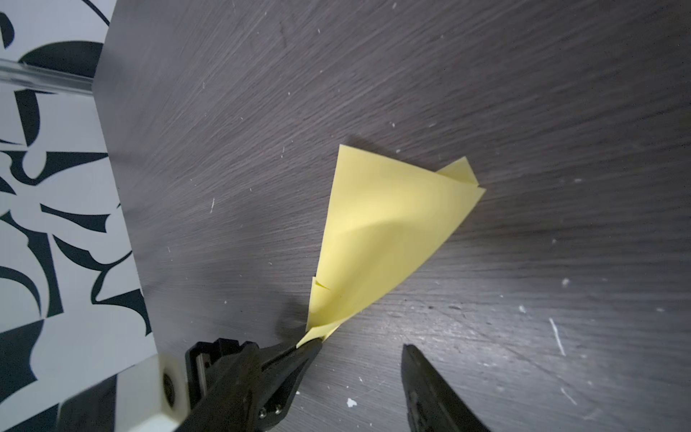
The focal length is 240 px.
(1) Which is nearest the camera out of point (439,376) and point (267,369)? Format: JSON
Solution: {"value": "point (439,376)"}
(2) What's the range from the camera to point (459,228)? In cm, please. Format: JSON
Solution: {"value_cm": 12.7}
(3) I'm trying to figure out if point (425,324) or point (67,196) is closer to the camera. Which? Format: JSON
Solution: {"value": "point (425,324)"}
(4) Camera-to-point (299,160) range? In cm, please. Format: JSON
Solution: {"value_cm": 18.9}
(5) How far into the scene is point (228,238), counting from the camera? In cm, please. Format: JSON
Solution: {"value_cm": 27.7}
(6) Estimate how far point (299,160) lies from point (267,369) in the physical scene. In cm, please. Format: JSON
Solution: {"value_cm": 15.3}
